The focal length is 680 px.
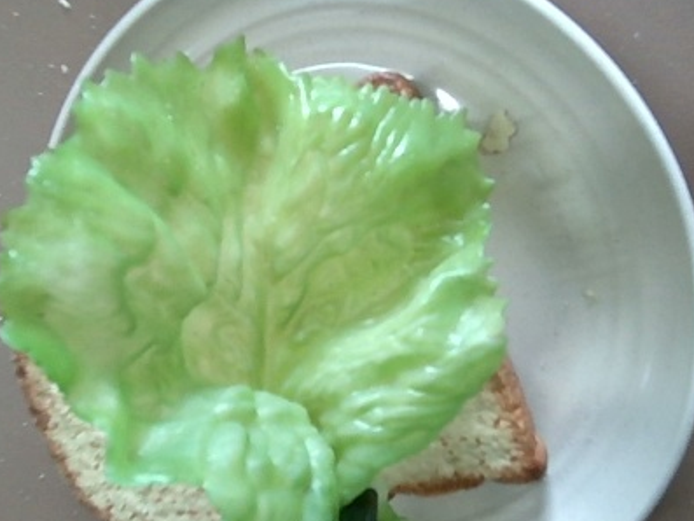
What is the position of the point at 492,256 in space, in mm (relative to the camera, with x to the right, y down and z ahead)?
(41, -1, 188)

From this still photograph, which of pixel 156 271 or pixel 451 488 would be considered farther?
pixel 451 488

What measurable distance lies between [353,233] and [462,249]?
0.025 meters

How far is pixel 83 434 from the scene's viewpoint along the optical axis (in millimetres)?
207

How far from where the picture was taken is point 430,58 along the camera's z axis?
0.177 metres

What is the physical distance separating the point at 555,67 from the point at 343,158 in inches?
2.25

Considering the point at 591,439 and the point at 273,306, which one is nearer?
the point at 273,306

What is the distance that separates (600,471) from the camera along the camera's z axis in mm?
177

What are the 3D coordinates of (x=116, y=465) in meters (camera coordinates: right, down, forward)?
(-0.047, 0.042, 0.137)

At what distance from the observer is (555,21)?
152mm

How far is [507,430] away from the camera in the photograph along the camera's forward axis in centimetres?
17.7

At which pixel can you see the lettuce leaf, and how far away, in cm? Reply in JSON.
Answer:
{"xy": [250, 324], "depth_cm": 14.4}

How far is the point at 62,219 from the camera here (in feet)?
0.446

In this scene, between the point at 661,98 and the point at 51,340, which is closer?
the point at 51,340

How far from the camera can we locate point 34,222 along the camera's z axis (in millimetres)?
137

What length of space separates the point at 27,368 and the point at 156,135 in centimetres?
10.6

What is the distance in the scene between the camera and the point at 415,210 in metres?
0.150

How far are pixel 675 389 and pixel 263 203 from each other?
10.8 cm
